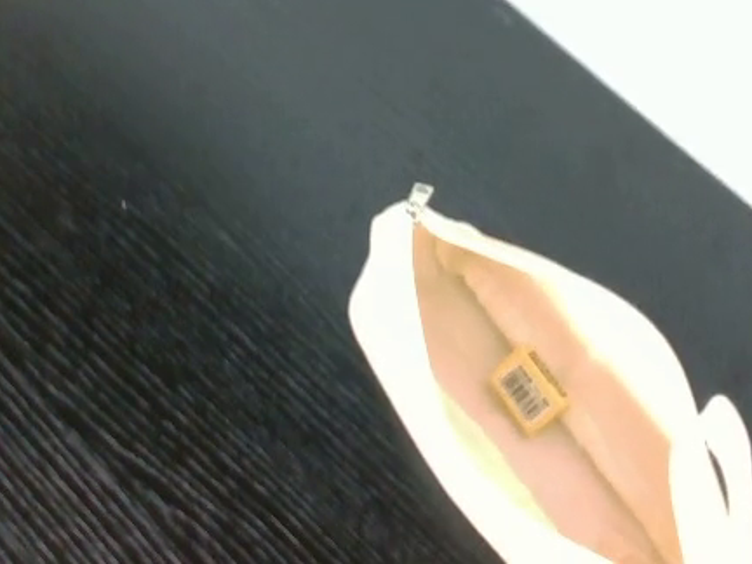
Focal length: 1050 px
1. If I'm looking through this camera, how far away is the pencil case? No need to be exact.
0.48 m
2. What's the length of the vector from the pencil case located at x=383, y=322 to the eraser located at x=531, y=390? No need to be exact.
0.07 m
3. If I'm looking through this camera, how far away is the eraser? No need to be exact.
0.45 m
